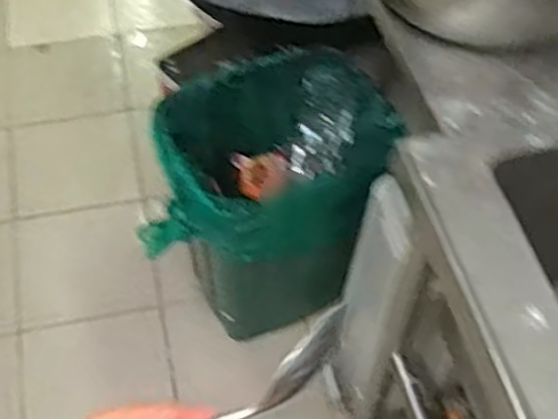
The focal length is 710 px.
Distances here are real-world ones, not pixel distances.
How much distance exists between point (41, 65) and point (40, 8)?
35.5 cm

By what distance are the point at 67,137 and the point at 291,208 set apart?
845 millimetres

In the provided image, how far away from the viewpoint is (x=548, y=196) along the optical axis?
3.281ft

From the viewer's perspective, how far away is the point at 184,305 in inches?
58.60

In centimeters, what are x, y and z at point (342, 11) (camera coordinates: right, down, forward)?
(11.5, -35.0, 131.8)

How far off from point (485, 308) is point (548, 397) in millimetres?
84

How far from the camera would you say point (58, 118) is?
1.82 metres

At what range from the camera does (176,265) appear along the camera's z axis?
1492mm

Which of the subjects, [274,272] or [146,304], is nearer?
[274,272]

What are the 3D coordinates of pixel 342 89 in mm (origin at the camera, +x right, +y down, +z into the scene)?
(111, -204, 1263)

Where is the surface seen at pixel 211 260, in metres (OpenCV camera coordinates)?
(-0.128, 0.101, 1.346)

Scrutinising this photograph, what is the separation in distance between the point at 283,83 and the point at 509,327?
2.756ft

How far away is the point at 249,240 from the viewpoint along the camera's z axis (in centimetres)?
121.1

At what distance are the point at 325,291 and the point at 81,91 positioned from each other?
33.58 inches

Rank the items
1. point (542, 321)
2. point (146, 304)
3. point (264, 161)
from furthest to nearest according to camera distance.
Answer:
point (146, 304)
point (264, 161)
point (542, 321)

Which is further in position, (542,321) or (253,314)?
(253,314)

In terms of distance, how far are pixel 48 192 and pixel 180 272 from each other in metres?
0.51

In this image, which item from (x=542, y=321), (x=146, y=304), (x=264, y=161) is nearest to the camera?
(x=542, y=321)

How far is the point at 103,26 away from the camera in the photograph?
218.3 cm

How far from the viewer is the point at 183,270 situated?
4.901 feet

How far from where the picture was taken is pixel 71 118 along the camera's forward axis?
182.4 cm

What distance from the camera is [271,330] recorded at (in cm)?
147.2
